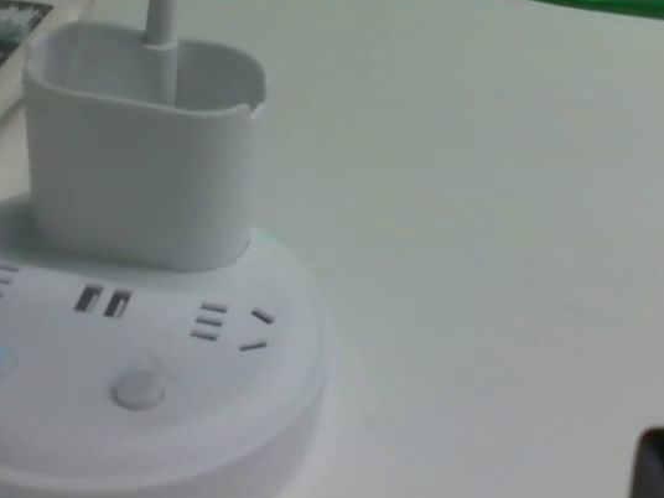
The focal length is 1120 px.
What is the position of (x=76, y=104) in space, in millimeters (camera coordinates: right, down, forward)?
(-72, -41, 314)

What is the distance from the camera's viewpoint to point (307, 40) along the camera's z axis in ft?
1.726

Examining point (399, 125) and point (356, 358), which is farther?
point (399, 125)

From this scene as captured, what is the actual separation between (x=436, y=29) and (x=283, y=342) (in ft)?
0.910

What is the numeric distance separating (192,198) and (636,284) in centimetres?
17.5

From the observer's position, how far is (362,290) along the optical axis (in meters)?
0.387

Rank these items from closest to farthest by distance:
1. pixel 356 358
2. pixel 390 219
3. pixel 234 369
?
pixel 234 369
pixel 356 358
pixel 390 219

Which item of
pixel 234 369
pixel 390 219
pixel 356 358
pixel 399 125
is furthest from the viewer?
pixel 399 125

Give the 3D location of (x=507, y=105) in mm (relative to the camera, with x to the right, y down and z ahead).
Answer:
(78, -64, 504)

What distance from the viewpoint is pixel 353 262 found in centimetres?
39.9

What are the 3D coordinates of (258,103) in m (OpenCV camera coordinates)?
(-0.021, -0.042, 0.320)

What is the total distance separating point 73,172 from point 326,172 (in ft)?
0.448

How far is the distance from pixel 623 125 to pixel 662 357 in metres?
0.151

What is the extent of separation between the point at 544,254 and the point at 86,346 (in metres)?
0.186

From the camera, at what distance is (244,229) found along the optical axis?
13.60 inches

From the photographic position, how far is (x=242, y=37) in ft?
1.705

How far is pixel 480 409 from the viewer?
35.0cm

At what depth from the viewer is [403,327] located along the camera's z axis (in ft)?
1.232

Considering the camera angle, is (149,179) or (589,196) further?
(589,196)

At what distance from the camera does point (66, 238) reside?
0.341 meters

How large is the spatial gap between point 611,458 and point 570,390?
0.028 meters

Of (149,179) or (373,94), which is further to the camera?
(373,94)

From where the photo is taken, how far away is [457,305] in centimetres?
38.9
